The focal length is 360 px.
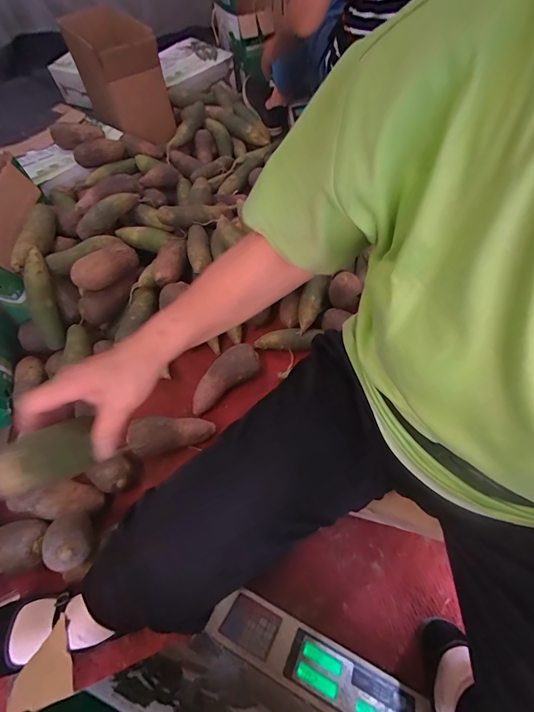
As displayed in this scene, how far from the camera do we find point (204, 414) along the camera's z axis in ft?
2.59

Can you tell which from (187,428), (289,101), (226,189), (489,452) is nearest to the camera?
(489,452)

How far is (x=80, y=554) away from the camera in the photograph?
53.7 centimetres

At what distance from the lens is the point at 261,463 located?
36.1 centimetres

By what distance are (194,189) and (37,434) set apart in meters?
0.92

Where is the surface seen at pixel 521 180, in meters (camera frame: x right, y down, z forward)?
(0.123, -0.084, 0.174)

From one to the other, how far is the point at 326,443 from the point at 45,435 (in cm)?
26.0

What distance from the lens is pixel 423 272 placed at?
9.37 inches

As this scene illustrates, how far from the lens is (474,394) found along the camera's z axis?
9.72 inches

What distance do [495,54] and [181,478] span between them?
1.161 ft

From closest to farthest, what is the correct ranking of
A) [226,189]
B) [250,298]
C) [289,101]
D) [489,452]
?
[489,452] < [250,298] < [226,189] < [289,101]

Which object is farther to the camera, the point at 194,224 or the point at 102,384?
the point at 194,224

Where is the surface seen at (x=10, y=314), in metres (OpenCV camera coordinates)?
(-0.600, -0.098, 0.839)

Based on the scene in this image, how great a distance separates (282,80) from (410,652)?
1.61 m

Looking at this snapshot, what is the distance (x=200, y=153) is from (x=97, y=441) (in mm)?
1183

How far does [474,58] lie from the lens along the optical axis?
0.561ft

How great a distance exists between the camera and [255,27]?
4.980 feet

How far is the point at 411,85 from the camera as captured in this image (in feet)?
0.64

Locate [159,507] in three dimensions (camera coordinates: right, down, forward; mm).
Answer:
(-95, 133, 313)

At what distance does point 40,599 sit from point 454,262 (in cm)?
68.8

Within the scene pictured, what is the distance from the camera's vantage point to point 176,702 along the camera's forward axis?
0.31 m

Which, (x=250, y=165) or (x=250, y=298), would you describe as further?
(x=250, y=165)

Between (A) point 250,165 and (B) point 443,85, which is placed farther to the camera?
(A) point 250,165
